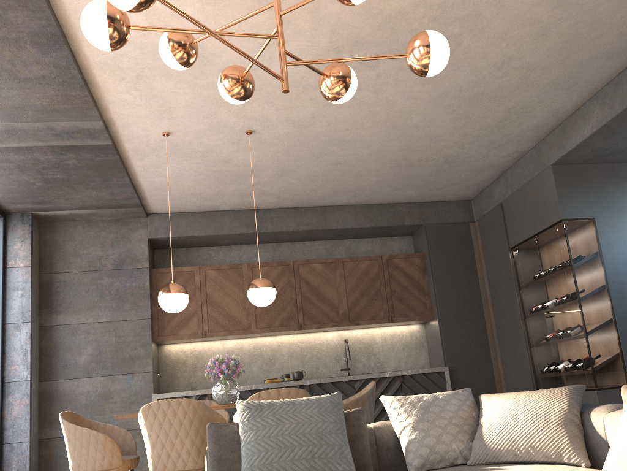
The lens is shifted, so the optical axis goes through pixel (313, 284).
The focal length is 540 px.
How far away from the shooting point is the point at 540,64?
4108 millimetres

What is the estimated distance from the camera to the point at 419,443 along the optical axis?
257cm

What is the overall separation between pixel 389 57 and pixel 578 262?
3.61m

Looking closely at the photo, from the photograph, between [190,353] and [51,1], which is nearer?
[51,1]

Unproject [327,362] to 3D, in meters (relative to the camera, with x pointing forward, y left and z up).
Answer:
(6.80, -0.17, -0.97)

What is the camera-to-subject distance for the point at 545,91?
4.52m

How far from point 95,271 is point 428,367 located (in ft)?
13.9

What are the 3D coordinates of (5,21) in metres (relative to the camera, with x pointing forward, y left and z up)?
(3.07, 1.75, 1.49)

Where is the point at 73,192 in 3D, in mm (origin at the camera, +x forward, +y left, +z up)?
(5476, 2428, 933)

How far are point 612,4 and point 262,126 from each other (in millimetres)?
2671

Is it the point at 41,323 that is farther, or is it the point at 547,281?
the point at 41,323

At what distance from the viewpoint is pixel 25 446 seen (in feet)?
17.6

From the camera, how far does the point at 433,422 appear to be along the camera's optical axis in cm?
264

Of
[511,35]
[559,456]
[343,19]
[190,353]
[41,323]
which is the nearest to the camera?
[559,456]

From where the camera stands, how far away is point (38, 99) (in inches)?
151

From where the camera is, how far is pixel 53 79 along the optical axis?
3631 mm

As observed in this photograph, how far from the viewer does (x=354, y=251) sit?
7.17 metres

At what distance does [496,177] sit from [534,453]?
4601 mm

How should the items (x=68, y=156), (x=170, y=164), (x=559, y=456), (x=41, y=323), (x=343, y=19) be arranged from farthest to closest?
(x=41, y=323), (x=170, y=164), (x=68, y=156), (x=343, y=19), (x=559, y=456)

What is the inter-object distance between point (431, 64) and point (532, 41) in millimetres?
1981

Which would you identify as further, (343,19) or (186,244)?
(186,244)

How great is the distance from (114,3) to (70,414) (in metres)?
3.19

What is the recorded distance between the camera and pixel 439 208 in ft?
22.8
